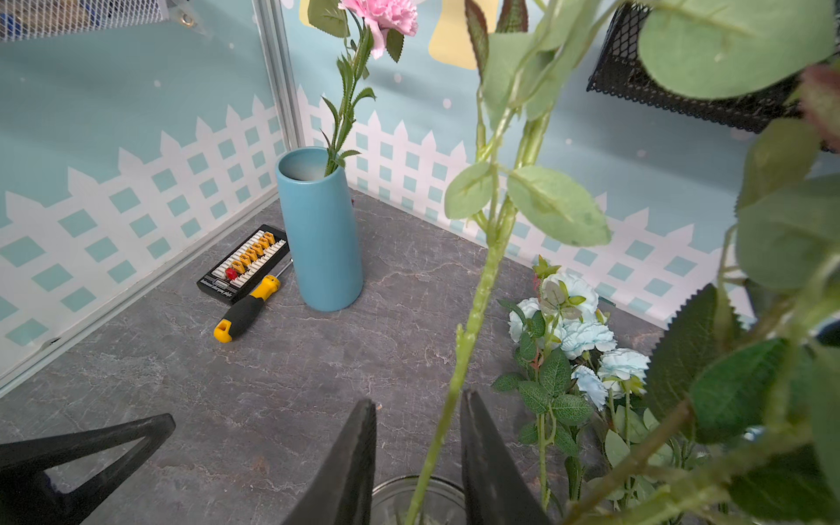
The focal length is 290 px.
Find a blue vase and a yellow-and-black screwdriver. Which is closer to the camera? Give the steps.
Blue vase: at (319, 219), depth ≈ 33.8 cm
Yellow-and-black screwdriver: at (240, 316), depth ≈ 40.4 cm
Comparison: 33.8 < 40.4
Answer: blue vase
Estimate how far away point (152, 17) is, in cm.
29.5
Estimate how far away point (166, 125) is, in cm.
46.2
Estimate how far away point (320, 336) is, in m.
0.427
